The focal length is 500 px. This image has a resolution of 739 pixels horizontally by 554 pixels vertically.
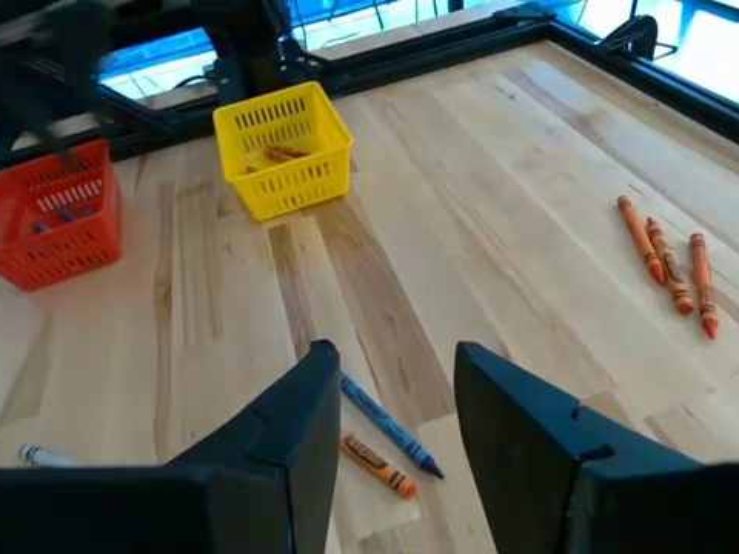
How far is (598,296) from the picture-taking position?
340 millimetres

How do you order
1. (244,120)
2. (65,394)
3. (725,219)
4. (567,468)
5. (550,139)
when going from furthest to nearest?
(244,120) > (550,139) > (725,219) > (65,394) > (567,468)

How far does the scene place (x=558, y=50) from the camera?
622 mm

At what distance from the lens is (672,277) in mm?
335

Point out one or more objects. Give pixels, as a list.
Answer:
- yellow tray (284, 150)

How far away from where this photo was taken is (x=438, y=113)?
556 mm

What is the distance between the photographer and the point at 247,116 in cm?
51.6

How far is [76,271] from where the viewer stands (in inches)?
17.34

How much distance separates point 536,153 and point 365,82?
25.5 centimetres

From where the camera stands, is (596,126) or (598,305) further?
(596,126)

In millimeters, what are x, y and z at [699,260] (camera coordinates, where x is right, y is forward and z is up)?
(222, 339, 11)

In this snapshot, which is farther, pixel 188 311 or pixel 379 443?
pixel 188 311

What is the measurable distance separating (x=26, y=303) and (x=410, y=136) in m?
0.40

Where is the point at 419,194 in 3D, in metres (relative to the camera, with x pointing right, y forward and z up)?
(0.045, 0.453, 0.074)

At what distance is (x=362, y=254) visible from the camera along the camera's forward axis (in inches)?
16.00

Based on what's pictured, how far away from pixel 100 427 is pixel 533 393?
0.33 m

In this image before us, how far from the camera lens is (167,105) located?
67.5 centimetres
